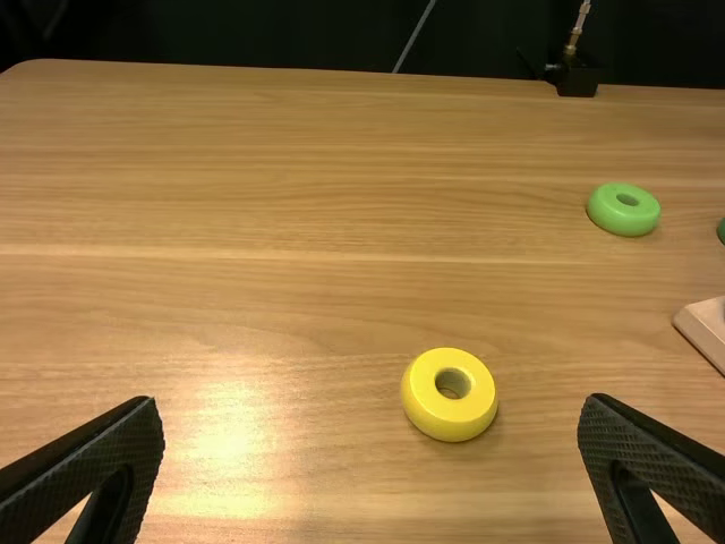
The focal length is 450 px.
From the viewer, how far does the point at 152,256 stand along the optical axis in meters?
0.302

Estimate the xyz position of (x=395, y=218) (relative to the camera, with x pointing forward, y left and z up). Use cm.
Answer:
(34.7, -2.3, 4.0)

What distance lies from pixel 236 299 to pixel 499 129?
0.336 metres

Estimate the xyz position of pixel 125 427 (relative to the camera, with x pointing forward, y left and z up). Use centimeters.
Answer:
(7.2, 3.9, -2.6)

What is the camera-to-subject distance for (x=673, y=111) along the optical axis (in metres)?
0.529

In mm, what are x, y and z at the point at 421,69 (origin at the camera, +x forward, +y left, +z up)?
(602, -76, 273)

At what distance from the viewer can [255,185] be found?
370 millimetres

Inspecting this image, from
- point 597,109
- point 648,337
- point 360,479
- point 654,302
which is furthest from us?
point 597,109

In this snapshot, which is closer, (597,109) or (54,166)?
(54,166)

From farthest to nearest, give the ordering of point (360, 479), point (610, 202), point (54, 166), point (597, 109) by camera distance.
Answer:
point (597, 109) > point (54, 166) > point (610, 202) > point (360, 479)

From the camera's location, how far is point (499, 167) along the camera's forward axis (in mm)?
411

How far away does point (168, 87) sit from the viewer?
505mm

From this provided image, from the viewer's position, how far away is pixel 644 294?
299mm

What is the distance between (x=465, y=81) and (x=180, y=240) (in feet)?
1.377

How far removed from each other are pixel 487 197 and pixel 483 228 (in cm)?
4.3

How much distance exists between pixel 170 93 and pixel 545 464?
1.664ft

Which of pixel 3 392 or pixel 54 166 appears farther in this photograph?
pixel 54 166

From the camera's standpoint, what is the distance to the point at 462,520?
0.191 m

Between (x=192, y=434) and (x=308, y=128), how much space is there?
32.5cm

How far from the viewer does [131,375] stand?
23.5 centimetres

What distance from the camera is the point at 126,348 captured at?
24.7 centimetres

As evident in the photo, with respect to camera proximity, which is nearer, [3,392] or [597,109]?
[3,392]
